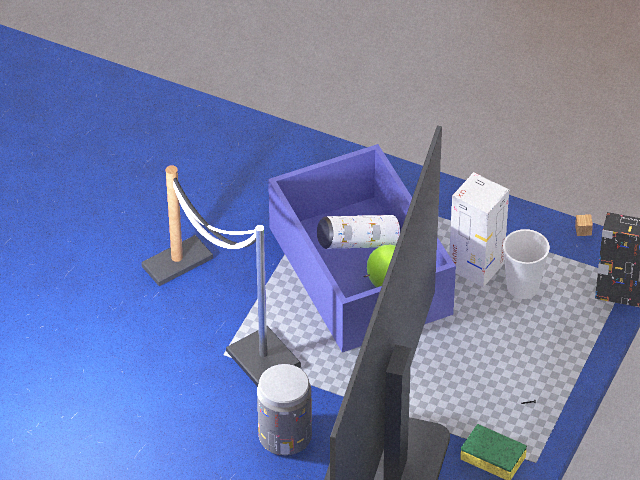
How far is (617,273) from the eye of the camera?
436.2cm

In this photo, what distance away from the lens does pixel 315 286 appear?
437.4 centimetres

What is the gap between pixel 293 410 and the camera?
4.121 m

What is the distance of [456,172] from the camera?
18.245 feet

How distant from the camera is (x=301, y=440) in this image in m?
4.187

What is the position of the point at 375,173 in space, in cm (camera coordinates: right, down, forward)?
(9.4, -11.2, 452.7)

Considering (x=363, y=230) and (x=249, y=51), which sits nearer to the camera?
(x=363, y=230)

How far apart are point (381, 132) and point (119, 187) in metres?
1.153

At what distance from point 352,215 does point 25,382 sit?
64.0 cm

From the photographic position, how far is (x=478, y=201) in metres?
4.322

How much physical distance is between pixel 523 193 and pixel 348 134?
0.398 metres

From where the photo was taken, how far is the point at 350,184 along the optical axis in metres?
4.524

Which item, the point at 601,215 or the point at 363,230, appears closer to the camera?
the point at 363,230

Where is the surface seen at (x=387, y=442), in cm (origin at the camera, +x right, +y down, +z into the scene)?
(10.3, 30.8, 408.0)

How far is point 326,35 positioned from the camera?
5.839 meters

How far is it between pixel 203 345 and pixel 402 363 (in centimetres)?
50.0

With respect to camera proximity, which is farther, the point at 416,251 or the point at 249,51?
the point at 249,51
